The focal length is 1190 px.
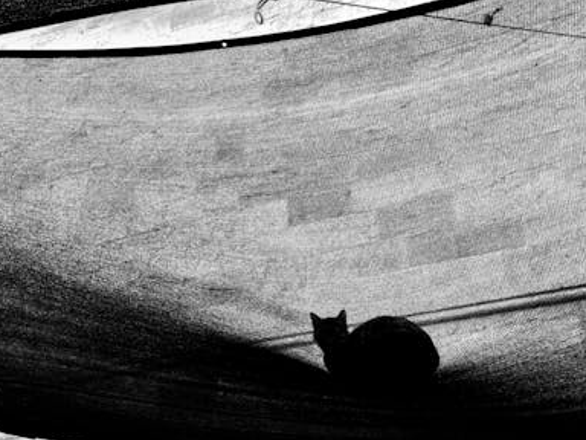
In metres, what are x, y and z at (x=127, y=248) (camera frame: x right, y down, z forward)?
(-0.39, 0.07, 2.83)

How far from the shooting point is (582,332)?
2501 millimetres

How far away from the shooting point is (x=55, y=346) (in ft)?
9.42

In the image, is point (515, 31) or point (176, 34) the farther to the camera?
point (176, 34)

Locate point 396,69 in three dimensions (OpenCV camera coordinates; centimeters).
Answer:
(24, -35, 278)

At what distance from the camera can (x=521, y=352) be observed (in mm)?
2556

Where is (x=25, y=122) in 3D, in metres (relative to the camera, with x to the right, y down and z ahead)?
(-0.69, -0.25, 3.04)

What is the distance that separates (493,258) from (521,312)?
0.13 meters

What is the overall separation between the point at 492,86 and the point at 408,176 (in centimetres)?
27

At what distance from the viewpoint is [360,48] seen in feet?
9.33

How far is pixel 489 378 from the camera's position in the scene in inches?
102

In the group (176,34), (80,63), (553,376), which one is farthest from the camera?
(176,34)

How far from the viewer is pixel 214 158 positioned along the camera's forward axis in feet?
9.30

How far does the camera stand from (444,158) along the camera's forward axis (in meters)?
2.66

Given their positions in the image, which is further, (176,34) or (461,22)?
(176,34)

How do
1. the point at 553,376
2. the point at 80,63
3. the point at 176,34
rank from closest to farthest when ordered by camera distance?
the point at 553,376, the point at 80,63, the point at 176,34

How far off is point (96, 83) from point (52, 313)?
2.00ft

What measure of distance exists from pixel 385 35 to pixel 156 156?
2.02ft

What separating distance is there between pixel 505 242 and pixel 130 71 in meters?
1.06

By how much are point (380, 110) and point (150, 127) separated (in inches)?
22.8

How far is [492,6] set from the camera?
8.97 ft

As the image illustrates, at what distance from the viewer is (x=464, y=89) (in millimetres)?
2692
